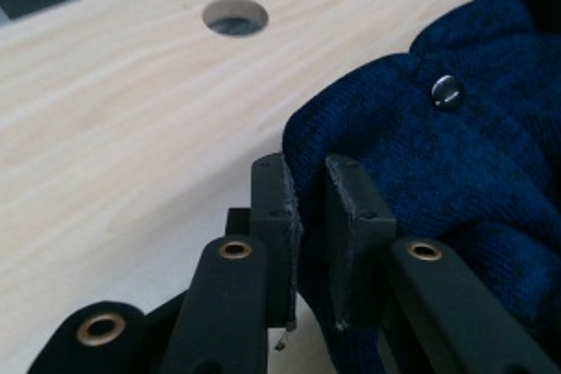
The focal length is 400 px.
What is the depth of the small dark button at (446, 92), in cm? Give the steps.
True size ~ 1.1 cm
Opposite edges: (446, 76), (446, 111)
Size in the image = 111 - 76 = 35 px
Depth = focal length * true size / size in the image = 400 * 1.1 / 35 = 12.6 cm
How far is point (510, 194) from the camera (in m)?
0.105
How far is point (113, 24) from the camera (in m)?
0.286
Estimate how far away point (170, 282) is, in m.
0.184
